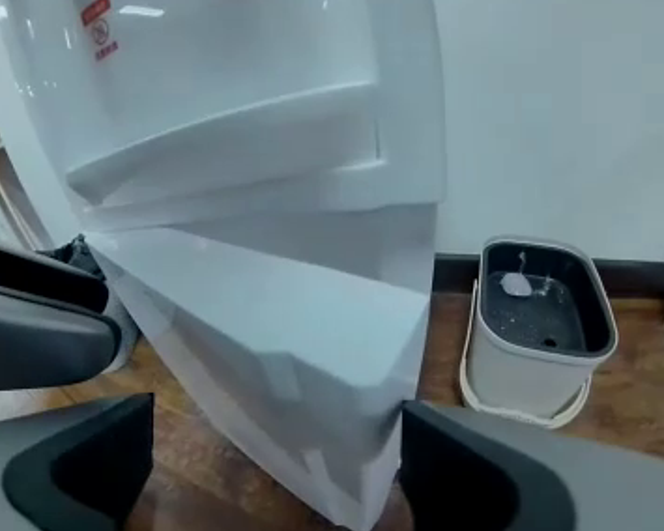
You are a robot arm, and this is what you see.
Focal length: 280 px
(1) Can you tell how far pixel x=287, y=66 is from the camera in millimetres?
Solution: 123 millimetres
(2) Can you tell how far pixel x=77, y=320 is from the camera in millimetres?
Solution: 67 millimetres
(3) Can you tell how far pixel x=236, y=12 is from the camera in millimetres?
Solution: 109 millimetres
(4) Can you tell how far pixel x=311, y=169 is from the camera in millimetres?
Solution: 124 millimetres
